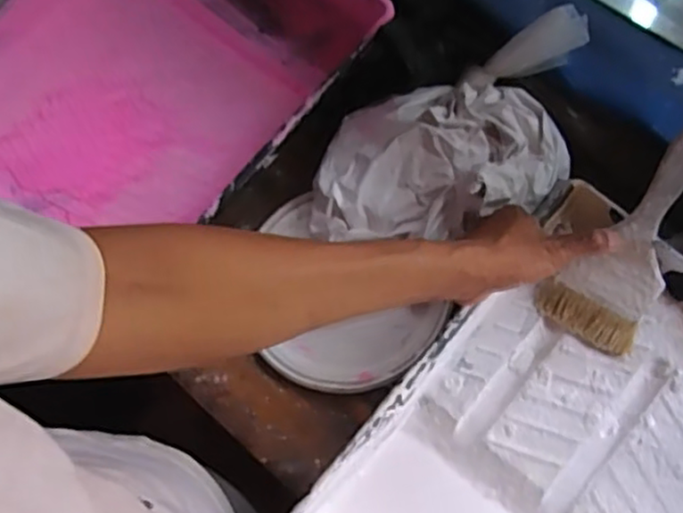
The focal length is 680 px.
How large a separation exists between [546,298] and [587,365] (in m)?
0.06

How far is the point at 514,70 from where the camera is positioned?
0.59 meters

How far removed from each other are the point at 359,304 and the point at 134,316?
0.14m

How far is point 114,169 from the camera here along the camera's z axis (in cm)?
65.1

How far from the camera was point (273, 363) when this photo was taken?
586mm

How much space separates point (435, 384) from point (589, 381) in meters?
0.12

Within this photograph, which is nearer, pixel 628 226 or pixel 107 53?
pixel 628 226

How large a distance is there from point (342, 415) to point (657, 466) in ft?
0.83

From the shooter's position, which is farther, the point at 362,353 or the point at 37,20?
the point at 37,20

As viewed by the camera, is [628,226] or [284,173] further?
[284,173]

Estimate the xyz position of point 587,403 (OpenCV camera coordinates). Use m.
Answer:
(0.193, 0.116, 0.511)

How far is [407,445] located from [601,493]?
0.507 ft

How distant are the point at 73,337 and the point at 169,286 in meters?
0.05

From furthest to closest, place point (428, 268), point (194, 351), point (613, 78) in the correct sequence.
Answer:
1. point (613, 78)
2. point (428, 268)
3. point (194, 351)

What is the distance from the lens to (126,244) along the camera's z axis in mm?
343

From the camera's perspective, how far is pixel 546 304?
522 millimetres

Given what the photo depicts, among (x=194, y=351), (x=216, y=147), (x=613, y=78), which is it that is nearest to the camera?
(x=194, y=351)

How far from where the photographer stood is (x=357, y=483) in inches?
21.17

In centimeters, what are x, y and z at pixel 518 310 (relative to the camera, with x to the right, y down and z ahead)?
(14.3, 4.4, 53.2)

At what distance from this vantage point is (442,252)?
44.6 centimetres

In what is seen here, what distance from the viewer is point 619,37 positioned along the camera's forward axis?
0.57 m

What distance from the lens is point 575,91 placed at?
570mm

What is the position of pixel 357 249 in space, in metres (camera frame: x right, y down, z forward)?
(0.011, -0.004, 0.417)
